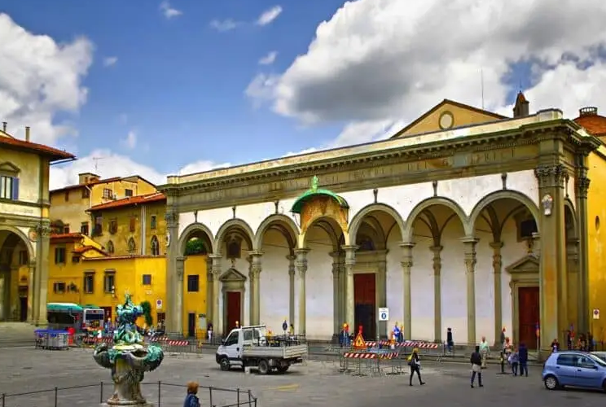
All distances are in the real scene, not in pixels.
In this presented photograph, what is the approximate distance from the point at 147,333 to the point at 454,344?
60.5 ft

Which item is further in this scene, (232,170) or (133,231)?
(133,231)

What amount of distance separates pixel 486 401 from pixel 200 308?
30.0 metres

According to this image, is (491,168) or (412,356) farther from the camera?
(491,168)

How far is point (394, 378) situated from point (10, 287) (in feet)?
104

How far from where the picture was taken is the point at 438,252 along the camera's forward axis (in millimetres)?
34529

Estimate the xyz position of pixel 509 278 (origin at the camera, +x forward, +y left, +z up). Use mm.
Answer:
(32346, -9526, -3475)

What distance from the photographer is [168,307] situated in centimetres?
4251

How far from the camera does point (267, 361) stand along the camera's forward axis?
2552 cm

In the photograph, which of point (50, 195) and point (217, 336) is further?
point (50, 195)

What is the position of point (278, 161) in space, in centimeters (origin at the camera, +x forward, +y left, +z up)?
(3818, 133, 226)

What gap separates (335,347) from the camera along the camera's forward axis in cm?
3429

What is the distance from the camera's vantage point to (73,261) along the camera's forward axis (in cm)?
5289

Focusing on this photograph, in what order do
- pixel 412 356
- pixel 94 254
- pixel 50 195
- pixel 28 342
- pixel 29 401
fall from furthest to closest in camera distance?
pixel 50 195, pixel 94 254, pixel 28 342, pixel 412 356, pixel 29 401

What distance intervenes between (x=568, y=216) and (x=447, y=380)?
11.0 m

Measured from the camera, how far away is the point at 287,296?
41100 millimetres

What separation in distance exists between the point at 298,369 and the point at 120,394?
1487 centimetres

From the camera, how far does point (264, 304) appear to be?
138 ft

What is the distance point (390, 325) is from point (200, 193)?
1389cm

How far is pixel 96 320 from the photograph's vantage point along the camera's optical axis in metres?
46.7

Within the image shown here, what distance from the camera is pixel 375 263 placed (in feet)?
122

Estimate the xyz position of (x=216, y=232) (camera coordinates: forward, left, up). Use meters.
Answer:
(40.86, 4.99, -1.67)

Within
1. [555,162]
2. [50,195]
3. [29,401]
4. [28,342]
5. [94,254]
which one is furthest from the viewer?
[50,195]
